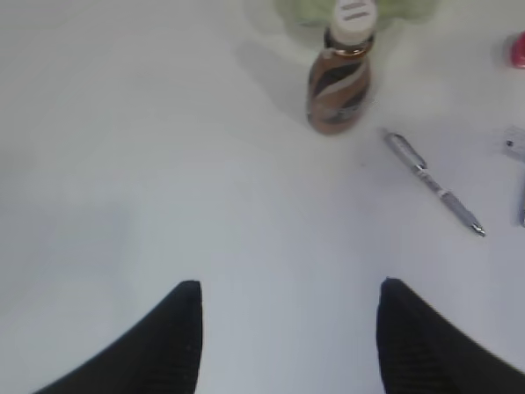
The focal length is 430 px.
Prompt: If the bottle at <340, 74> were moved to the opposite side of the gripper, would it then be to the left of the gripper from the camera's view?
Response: yes

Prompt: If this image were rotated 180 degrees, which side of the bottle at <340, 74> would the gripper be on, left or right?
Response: right

